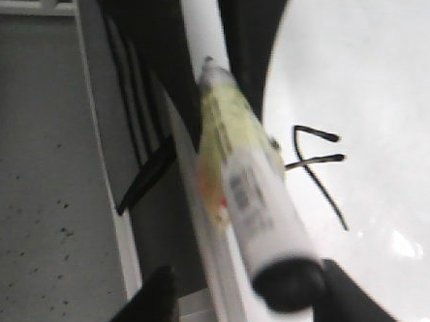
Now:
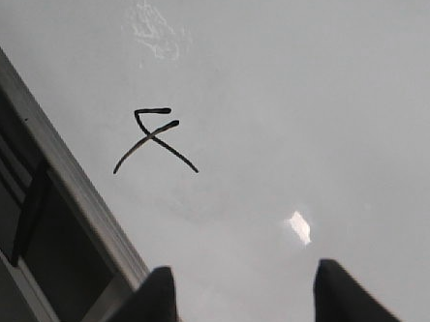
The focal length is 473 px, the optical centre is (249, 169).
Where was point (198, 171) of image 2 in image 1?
[347, 229]
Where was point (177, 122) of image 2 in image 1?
[342, 157]
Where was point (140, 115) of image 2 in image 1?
[299, 133]
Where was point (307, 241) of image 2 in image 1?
out of view
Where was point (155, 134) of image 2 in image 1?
[309, 163]
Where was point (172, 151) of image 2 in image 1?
[323, 192]
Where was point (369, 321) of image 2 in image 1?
on the gripper
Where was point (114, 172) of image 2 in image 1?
hidden
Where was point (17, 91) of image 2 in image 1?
hidden
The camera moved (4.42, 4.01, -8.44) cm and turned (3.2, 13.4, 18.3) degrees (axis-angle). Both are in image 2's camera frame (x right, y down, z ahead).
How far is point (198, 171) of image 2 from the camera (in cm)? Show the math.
Match in image 1: (347, 229)
Lens distortion: small
Without the rotation = (347, 229) rotated by (-3.2, -13.4, -18.3) degrees = (255, 238)
Disparity in y = 238 - 171 = 67 px
Pixels from centre = 238 - 169 = 69 px
Depth = (focal length * move down - pixels from centre * move ahead) / disparity = (473 * 4.01 - 69 * (-8.44)) / 67 = (1896.73 - (-582.36)) / 67 = 2479.09 / 67 = 37.0 cm
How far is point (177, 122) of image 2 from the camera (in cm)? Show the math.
Match in image 1: (342, 157)
Lens distortion: small
Without the rotation = (342, 157) rotated by (-3.2, -13.4, -18.3) degrees = (228, 172)
Disparity in x = 228 - 177 = 51 px
Pixels from centre = 228 - 249 = -21 px
Depth = (focal length * move right - pixels from centre * move ahead) / disparity = (473 * 4.42 - (-21) * (-8.44)) / 51 = (2090.66 - 177.24) / 51 = 1913.42 / 51 = 37.5 cm
